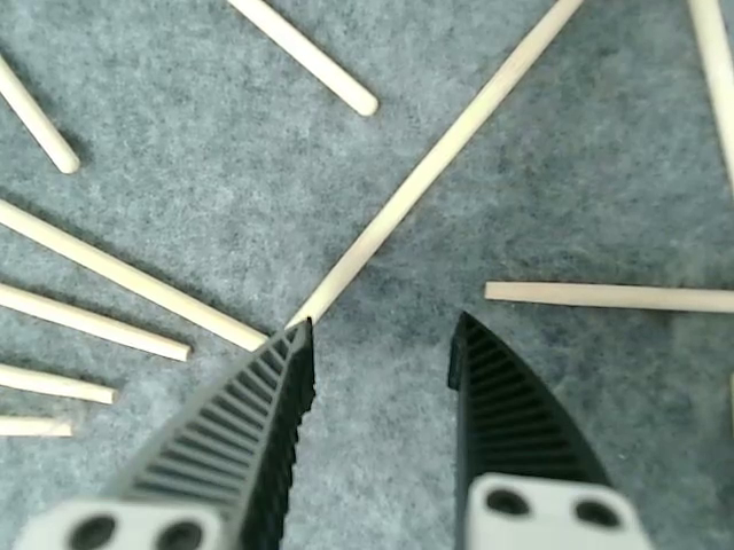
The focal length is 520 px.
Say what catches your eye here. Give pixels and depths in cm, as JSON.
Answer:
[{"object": "long chopstick", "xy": [436, 172], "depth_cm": 13.2}]

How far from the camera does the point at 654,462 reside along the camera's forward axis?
0.136 m

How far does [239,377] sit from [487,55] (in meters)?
0.098

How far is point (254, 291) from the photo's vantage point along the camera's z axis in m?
0.144

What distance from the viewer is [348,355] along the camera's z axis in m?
0.142

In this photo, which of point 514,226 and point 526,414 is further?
point 514,226

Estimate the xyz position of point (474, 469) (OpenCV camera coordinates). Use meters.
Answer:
(0.018, 0.031, 0.085)

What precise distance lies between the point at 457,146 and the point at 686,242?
0.062m

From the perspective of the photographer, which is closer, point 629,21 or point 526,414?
point 526,414

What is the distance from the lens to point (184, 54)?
138 mm

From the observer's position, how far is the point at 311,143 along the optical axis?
137mm

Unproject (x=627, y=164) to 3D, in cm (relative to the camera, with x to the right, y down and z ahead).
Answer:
(6.5, -2.8, 12.9)

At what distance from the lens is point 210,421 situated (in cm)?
9.4

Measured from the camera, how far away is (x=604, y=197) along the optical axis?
131mm

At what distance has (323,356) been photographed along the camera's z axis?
5.64 inches

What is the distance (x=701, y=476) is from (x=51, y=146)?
0.194 meters

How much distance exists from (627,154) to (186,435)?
119mm
